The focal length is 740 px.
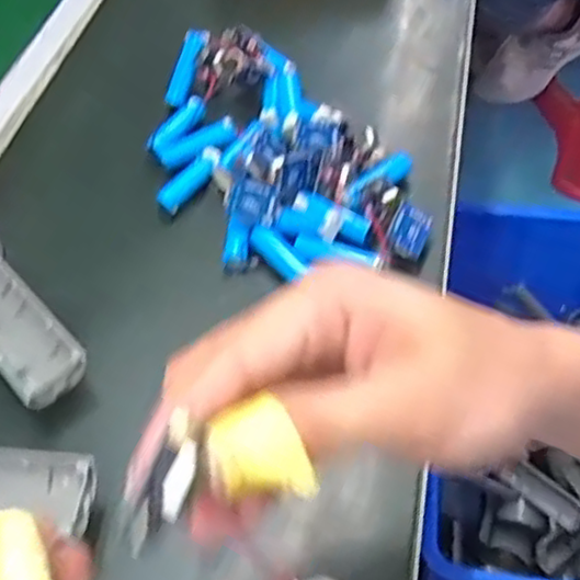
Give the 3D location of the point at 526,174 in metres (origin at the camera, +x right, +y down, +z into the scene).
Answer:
(0.429, -0.210, 1.338)

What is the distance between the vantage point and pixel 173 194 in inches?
17.63

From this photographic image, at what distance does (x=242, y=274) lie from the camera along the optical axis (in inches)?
16.87

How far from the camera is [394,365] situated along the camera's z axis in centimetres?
20.9

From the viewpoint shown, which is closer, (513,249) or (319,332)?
(319,332)

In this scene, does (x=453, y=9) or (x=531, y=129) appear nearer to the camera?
(x=453, y=9)

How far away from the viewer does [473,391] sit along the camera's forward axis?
21.2 centimetres

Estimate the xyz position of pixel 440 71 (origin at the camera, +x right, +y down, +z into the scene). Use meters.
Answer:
(0.106, -0.154, 0.513)

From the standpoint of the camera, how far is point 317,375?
21.4 cm

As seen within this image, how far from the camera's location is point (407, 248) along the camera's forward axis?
16.32 inches

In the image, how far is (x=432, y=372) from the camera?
0.690 ft

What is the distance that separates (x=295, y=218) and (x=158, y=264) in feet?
0.297

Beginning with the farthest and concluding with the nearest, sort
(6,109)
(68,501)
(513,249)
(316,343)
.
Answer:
(513,249) > (6,109) > (68,501) > (316,343)

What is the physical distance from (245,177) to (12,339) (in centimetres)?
16.3

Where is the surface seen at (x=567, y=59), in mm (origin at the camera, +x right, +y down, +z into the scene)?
(506, -421, 1332)

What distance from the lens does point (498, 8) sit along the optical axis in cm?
101.3

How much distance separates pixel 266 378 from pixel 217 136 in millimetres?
290

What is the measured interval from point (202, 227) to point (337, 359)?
0.256 m

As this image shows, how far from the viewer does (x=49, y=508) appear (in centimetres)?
33.0

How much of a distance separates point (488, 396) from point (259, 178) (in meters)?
0.259

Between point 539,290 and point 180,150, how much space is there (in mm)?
704

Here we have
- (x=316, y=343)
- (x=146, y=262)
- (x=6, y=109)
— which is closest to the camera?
(x=316, y=343)

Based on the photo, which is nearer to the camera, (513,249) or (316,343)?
(316,343)
